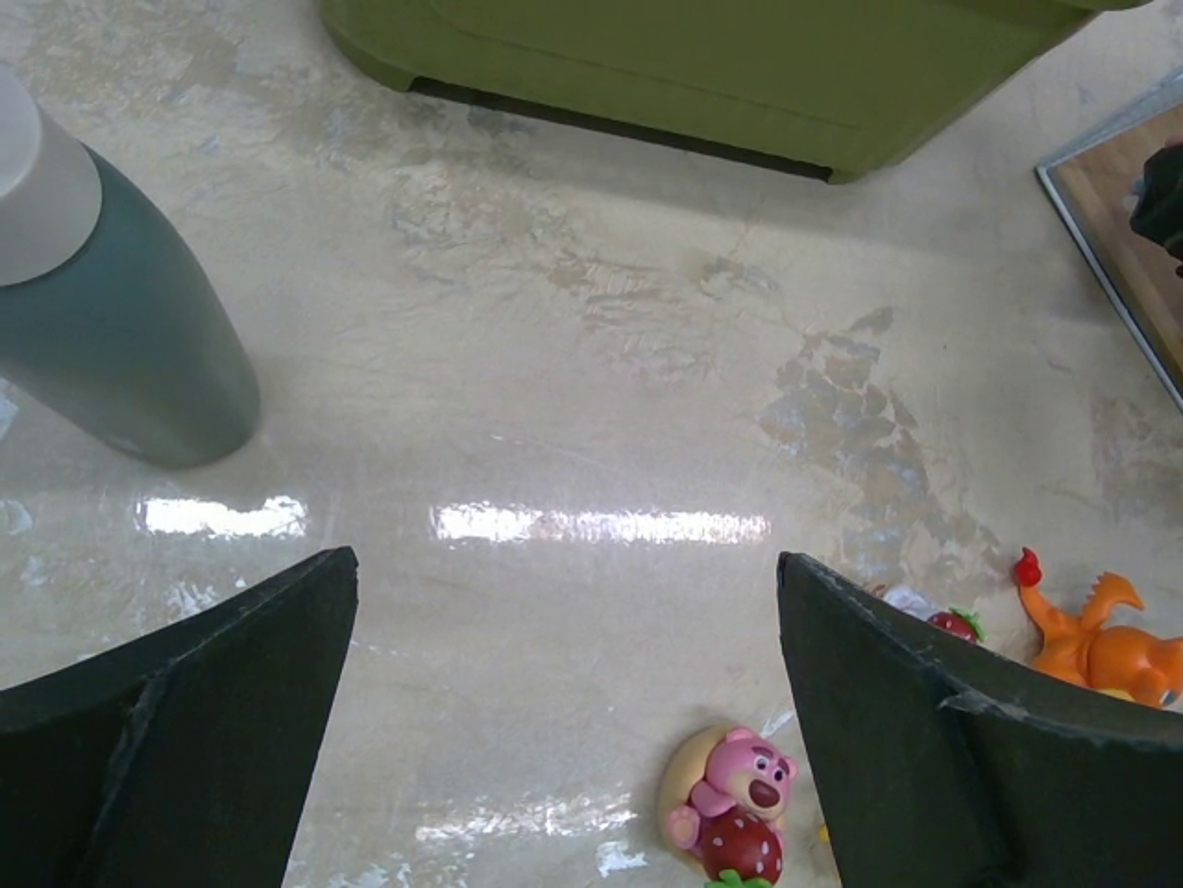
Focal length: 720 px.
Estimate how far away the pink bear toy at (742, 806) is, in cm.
28.3
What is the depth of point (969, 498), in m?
0.398
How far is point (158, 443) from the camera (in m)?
0.253
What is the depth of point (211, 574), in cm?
28.3
